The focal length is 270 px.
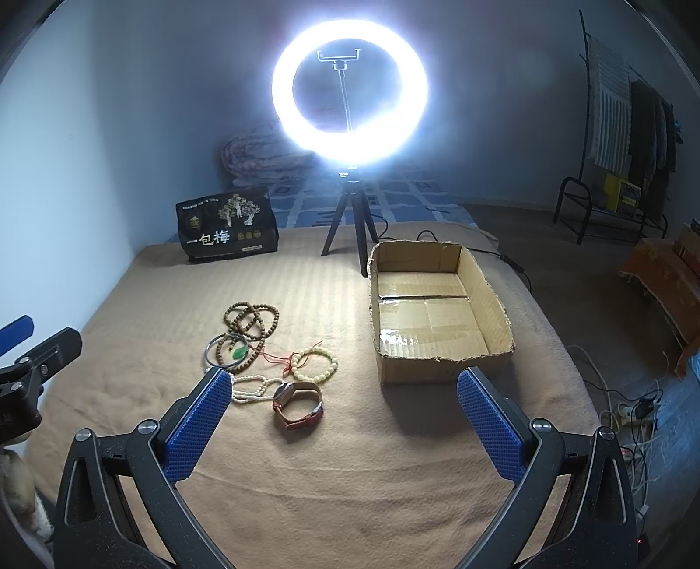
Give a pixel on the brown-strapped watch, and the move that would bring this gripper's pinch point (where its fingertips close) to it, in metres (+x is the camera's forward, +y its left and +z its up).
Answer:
[299,404], offset (0.170, 0.056, -0.099)

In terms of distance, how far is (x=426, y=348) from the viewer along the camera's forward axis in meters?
0.34

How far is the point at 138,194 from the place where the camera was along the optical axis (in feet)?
2.00

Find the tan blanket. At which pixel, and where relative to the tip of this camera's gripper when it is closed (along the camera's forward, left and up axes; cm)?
(350, 490), offset (8.5, -0.4, -16.1)

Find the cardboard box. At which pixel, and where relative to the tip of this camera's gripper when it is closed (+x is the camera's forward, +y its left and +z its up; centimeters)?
(441,363), offset (13.4, -10.1, -4.0)

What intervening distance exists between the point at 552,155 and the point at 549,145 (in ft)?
0.26

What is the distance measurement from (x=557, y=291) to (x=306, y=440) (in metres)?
1.18

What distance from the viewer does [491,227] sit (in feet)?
4.56

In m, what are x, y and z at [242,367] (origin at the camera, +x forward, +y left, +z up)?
(0.339, 0.140, -0.105)

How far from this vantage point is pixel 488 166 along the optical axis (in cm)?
150.2

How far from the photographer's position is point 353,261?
1.791 ft

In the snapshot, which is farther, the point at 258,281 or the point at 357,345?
the point at 258,281

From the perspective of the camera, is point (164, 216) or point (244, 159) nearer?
point (164, 216)

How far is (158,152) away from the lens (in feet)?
2.18

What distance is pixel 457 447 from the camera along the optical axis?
238mm

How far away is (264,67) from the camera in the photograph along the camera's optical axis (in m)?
1.03

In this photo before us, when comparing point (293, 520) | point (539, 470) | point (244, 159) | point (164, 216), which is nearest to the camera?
point (539, 470)

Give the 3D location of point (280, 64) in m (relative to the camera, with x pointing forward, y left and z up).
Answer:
(0.324, 0.109, 0.381)

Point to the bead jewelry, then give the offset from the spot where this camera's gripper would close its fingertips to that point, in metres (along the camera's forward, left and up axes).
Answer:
(250, 324), offset (0.281, 0.152, -0.017)

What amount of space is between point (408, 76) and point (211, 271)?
55.3cm

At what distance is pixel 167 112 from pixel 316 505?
3.775ft
